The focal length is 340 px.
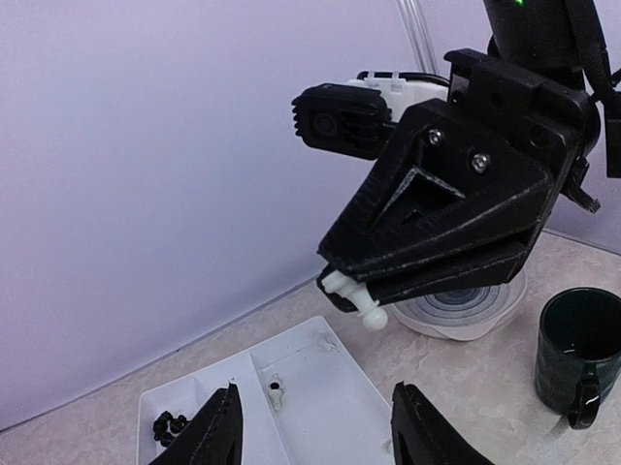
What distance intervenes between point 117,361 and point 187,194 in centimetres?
32.1

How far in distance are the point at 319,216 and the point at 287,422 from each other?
14.33 inches

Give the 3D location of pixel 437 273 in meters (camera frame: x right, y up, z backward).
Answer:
(0.044, -0.014, -0.115)

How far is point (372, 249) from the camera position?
0.336ft

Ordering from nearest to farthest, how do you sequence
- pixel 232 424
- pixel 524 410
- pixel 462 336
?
pixel 232 424
pixel 524 410
pixel 462 336

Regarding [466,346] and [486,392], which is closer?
[486,392]

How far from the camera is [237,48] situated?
0.47 m

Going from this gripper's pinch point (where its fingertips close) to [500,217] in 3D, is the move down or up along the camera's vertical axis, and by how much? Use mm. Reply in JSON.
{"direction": "up", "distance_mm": 56}

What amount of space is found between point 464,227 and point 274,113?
1.565 ft

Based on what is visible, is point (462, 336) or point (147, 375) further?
point (147, 375)

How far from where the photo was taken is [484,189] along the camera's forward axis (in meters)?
0.10

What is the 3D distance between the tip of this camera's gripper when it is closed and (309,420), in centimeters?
26.9

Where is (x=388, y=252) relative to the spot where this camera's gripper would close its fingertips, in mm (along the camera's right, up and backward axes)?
(22, 45, -7)

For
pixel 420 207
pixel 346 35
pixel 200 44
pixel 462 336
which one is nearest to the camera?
pixel 420 207

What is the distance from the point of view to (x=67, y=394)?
470mm

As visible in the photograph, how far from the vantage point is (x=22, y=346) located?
41.9 centimetres

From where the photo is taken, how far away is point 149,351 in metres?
0.53

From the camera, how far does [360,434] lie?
0.945 ft

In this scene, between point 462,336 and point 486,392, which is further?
point 462,336

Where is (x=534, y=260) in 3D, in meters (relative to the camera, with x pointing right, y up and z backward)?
(0.322, -0.039, -0.423)

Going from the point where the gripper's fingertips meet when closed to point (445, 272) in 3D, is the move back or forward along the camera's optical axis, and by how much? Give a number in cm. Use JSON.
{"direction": "forward", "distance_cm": 2.2}

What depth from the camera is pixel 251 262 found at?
1.871 ft

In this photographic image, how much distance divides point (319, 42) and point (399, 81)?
43.7 cm

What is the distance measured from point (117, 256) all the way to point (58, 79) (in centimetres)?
28.6

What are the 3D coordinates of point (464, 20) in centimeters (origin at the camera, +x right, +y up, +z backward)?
(27.6, 38.4, -49.4)

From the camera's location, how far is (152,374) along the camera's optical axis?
1.531ft

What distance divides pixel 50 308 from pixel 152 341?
187 mm
